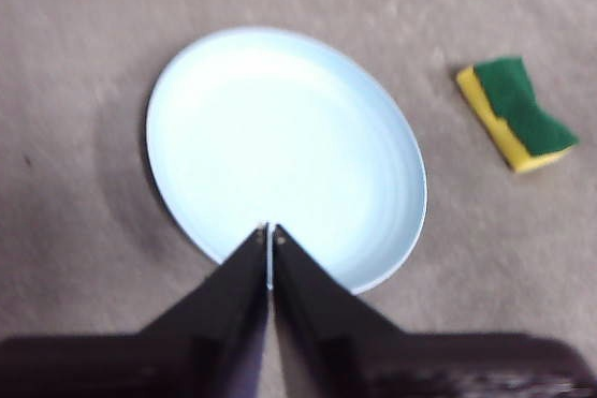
<question>Suppose the planner mirrors the frame horizontally. Which side, left or right, holds the sponge?</question>
<answer>left</answer>
<question>To centre the sponge in the shot, which way should the camera pan, right or left?</question>
<answer>right</answer>
